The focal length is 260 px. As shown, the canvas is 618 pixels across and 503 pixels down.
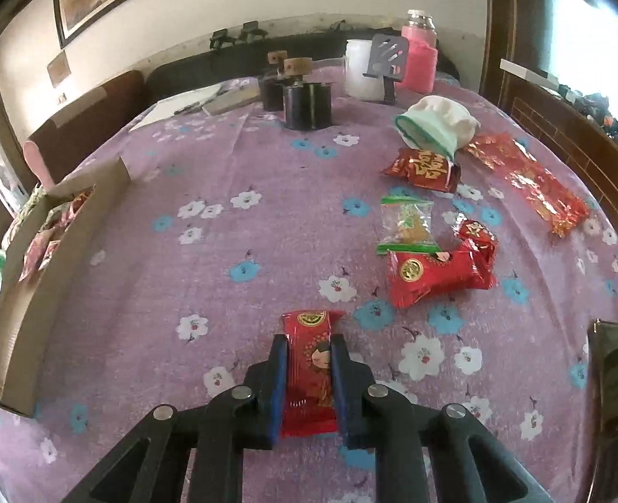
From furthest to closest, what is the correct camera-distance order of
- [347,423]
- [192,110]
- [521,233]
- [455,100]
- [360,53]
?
1. [192,110]
2. [455,100]
3. [360,53]
4. [521,233]
5. [347,423]

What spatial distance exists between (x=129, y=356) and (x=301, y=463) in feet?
0.388

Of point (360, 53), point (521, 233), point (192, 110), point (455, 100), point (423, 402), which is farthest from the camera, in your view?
point (192, 110)

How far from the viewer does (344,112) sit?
31.1cm

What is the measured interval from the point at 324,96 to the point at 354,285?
0.230 m

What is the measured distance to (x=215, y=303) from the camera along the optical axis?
0.481 feet

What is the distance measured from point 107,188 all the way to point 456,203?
1.153ft

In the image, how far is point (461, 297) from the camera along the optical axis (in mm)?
136

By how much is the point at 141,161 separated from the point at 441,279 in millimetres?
384

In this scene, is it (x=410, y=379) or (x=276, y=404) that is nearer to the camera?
(x=276, y=404)

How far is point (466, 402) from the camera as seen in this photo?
9.6 centimetres

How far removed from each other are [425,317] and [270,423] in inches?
4.05

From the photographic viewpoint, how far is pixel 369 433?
0.060 meters

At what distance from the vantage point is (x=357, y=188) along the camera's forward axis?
0.207m

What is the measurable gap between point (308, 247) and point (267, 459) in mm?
126

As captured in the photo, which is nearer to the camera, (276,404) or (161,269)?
(276,404)

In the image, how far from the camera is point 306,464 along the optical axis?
8.6 cm

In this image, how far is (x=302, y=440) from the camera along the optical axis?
9.4cm

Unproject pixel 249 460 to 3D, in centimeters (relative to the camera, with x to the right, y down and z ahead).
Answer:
(-2.7, 9.4, 8.8)

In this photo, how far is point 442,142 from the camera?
212 millimetres

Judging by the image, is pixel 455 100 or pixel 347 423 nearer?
pixel 347 423

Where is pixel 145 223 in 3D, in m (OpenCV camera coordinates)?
(-0.149, -0.029, 0.206)

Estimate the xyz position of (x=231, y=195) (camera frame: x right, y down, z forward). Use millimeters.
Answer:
(-66, -49, 215)
